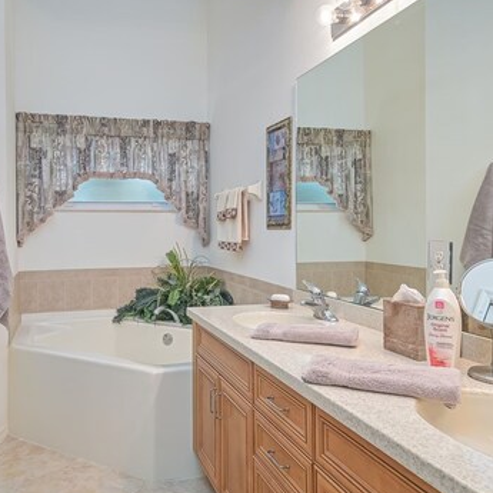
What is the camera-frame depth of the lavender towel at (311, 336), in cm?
154.9
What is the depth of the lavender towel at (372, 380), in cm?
106.5
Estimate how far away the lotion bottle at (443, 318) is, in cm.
118.7
